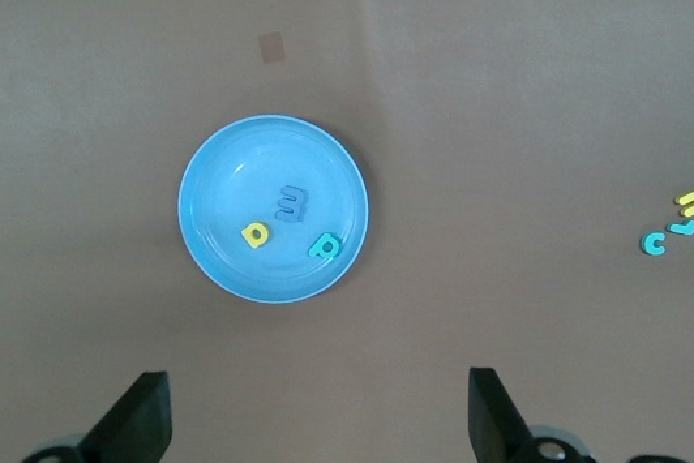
Query: Please find the distance between the blue plate at column 273, row 196 and the gripper's fingertips. No need to be exact. Reply in plain English.
Result: The gap from the gripper tips to the blue plate at column 273, row 196 is around 15 inches.
